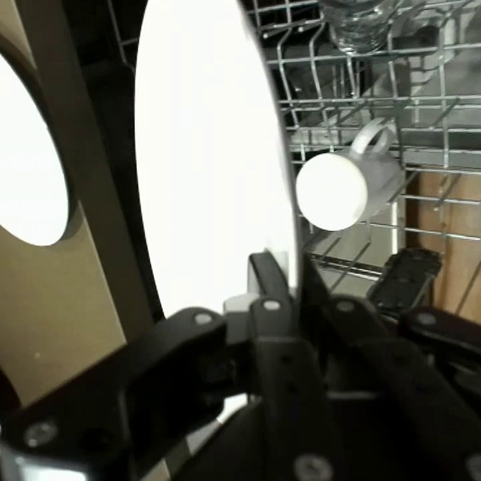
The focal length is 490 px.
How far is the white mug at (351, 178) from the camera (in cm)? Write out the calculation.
Real size ≈ 7.8 cm
Opposite edges: (336, 154), (374, 214)
Size in pixels = √((374 - 336)² + (214 - 154)²) = 71 px
Depth = focal length · real size / size in pixels = 490 · 7.8 / 71 = 53.8 cm
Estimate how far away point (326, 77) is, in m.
0.58
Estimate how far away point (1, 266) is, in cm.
62.0
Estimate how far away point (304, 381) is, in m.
0.09
